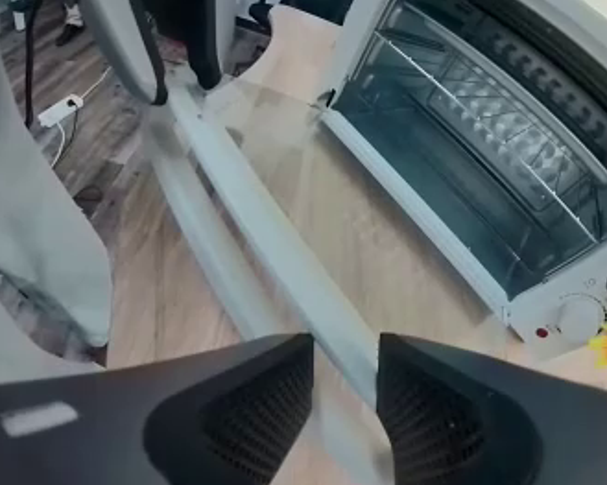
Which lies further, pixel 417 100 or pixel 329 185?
pixel 417 100

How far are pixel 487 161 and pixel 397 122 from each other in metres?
0.18

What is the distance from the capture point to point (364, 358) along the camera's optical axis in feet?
0.39

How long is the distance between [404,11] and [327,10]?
1830 millimetres

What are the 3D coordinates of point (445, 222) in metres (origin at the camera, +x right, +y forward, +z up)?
(0.163, 0.293, 0.020)

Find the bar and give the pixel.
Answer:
(235, 212)

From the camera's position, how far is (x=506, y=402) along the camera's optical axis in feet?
0.16

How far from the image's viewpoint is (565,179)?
1.028ft

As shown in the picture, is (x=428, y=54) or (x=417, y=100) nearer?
(x=428, y=54)

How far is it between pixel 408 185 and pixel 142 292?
0.931 feet

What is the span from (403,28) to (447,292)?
0.32 metres

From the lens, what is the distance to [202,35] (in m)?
0.15

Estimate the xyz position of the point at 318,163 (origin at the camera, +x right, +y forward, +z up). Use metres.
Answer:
(0.016, 0.316, 0.093)

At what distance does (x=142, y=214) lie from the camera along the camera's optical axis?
8.62 inches

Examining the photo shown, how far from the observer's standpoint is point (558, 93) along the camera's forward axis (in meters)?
0.27

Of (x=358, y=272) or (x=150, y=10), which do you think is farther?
(x=358, y=272)

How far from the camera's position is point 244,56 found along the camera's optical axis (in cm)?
176.6

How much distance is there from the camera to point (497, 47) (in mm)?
301
